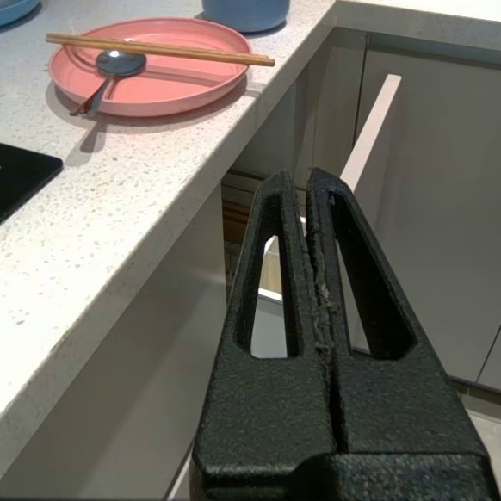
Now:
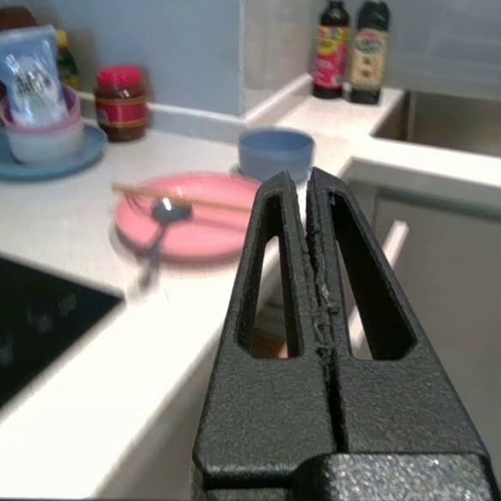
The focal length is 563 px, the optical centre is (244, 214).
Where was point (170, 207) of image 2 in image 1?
[119, 59]
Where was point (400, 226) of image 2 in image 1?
[394, 81]
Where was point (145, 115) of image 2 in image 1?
out of view
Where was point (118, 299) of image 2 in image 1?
[54, 160]
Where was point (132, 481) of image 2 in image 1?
[77, 374]
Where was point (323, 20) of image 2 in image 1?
out of view
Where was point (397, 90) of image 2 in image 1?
out of view
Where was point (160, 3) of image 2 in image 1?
out of view
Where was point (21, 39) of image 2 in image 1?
out of view
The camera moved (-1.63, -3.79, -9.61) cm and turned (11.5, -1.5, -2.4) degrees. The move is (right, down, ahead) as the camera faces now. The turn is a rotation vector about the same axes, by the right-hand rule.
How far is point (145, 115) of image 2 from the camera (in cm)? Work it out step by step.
Match in image 1: out of view, so can't triangulate
Estimated depth ≈ 93.5 cm
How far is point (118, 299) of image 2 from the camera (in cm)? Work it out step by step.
Match in image 1: (54, 160)
Lens distortion: small
Corrected for the turn = (54, 160) rotated by (-11.5, 1.5, 2.4) degrees = (70, 266)
Shift in x = 70 − 118 = -48 px
Pixels from centre = 70 − 244 = -174 px
Depth = (focal length × move right − pixels from centre × move ahead) ÷ shift = (563 × (-1.63) − (-174) × (-9.61)) ÷ (-48) = (-917.69 − 1672.14) ÷ (-48) = -2589.83 ÷ (-48) = 54.0 cm
